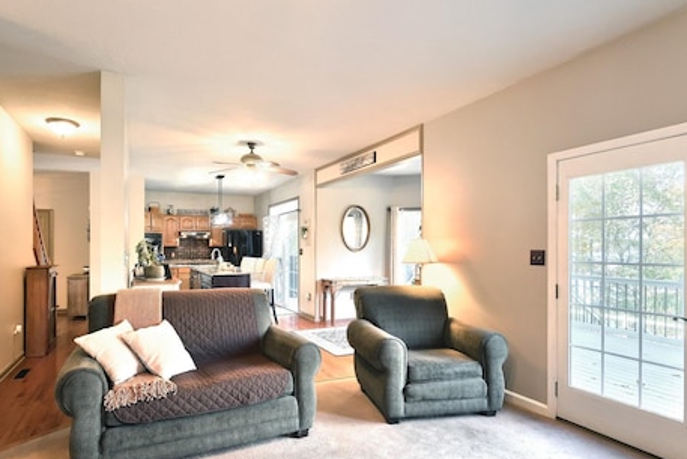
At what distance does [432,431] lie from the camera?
277 cm

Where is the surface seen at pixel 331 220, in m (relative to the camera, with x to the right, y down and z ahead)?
(-0.24, -0.14, 6.75)

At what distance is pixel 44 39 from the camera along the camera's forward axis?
7.97 feet

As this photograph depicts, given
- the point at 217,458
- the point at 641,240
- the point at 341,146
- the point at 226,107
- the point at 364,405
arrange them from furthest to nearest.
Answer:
1. the point at 341,146
2. the point at 226,107
3. the point at 364,405
4. the point at 641,240
5. the point at 217,458

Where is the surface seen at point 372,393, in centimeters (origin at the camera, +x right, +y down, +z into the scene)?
(22, 133, 315)

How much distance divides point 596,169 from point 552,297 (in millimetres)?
960

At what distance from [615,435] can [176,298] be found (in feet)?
10.4

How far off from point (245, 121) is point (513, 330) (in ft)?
10.7

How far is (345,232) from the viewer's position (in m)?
6.82

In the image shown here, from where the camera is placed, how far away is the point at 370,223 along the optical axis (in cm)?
704

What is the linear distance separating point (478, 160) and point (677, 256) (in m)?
1.64

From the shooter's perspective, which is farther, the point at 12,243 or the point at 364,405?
the point at 12,243

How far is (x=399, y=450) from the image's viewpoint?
8.08 feet

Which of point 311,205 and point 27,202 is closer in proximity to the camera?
point 27,202

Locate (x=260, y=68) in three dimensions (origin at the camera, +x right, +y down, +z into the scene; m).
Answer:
(-0.64, -1.20, 2.97)

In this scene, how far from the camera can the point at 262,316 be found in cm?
309

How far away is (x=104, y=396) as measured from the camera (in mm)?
1992

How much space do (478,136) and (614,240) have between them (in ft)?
4.72

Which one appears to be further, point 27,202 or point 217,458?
point 27,202

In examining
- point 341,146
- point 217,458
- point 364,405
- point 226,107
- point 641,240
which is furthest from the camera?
point 341,146

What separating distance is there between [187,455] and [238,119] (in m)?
3.14

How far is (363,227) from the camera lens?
7008 millimetres

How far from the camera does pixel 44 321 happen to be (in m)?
4.25
